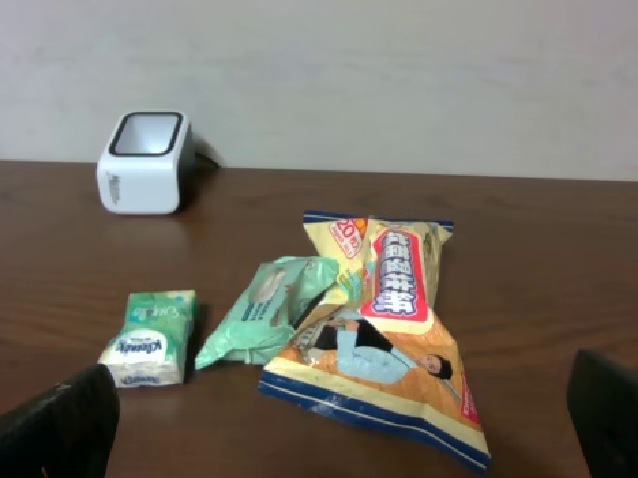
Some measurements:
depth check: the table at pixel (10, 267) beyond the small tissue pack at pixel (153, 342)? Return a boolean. True
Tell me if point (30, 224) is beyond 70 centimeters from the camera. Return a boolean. False
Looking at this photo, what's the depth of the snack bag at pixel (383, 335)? Approx. 27.9 centimeters
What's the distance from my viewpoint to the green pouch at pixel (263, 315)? Approx. 30.8 centimeters
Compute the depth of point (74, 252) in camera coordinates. Approx. 44.4 centimeters
